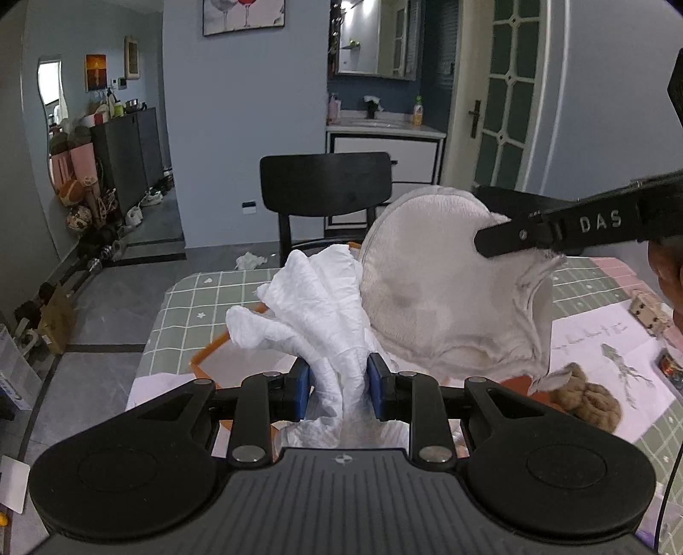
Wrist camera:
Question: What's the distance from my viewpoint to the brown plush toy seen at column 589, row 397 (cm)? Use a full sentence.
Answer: As far as I can tell, the brown plush toy seen at column 589, row 397 is 32.0 centimeters from the camera.

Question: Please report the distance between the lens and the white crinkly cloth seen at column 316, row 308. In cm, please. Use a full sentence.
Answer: Along the camera's viewing axis, the white crinkly cloth seen at column 316, row 308 is 13.9 centimeters out.

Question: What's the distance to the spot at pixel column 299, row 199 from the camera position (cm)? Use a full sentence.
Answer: In camera coordinates, the spot at pixel column 299, row 199 has a depth of 94.4 centimeters.

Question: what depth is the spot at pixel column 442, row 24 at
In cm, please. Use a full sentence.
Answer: The distance between the camera and the spot at pixel column 442, row 24 comes out to 156.1 centimeters.

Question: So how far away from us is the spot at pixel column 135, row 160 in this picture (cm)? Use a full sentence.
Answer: The spot at pixel column 135, row 160 has a depth from the camera of 243.0 centimeters.

